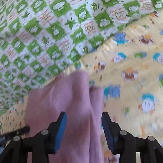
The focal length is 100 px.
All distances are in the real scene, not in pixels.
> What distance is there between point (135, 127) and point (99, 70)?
Estimated: 5.7in.
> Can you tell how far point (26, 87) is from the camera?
Somewhere near 13.5in.
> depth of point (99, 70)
Somewhere near 8.7in.
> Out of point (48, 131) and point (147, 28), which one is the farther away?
Point (147, 28) is further away.
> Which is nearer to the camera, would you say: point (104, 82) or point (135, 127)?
The closer one is point (135, 127).
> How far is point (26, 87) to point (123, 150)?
They're about 15.1in apart.
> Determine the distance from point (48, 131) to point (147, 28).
About 10.4in.
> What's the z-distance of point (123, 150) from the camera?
About 2.1in.
